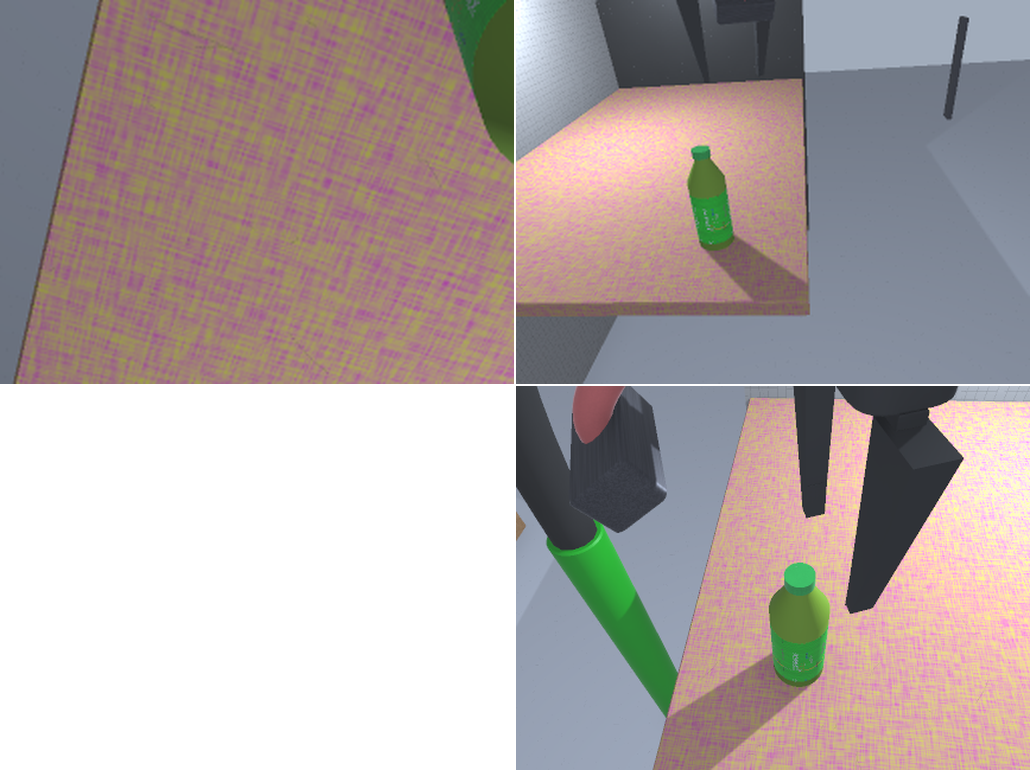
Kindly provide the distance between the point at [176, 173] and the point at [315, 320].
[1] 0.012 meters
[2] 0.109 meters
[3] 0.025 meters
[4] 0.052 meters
2
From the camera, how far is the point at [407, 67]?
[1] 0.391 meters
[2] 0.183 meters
1
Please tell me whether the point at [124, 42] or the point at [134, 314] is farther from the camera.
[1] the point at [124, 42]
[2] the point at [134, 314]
2
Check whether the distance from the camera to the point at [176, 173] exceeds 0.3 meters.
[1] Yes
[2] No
1
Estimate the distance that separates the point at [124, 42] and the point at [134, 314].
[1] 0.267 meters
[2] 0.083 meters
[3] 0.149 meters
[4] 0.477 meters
3
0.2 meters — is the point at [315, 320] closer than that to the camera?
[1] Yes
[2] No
2
